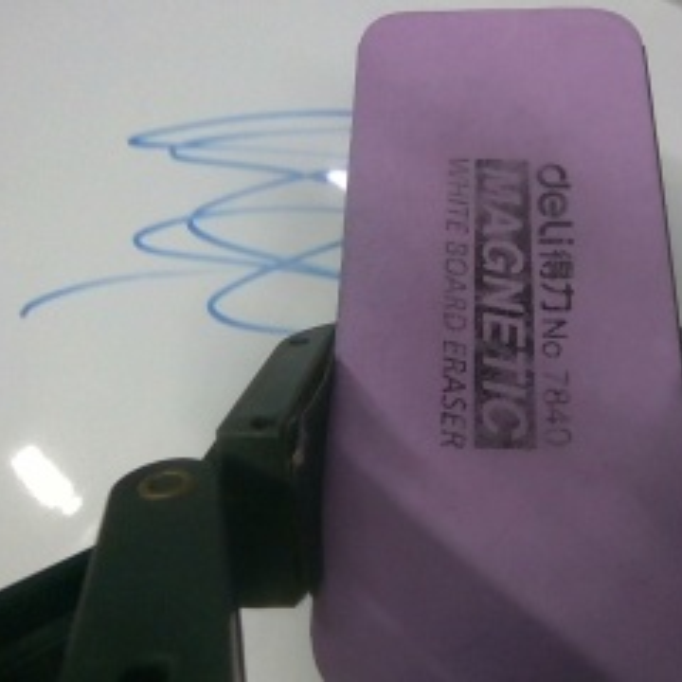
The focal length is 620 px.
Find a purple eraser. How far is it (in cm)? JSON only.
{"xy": [515, 572], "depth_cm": 7.7}
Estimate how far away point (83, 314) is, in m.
0.15
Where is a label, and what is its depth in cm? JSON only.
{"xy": [510, 225], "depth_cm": 9.0}
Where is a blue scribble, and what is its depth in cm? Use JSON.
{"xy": [262, 146], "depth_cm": 16.2}
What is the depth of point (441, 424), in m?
0.08
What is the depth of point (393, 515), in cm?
8.1
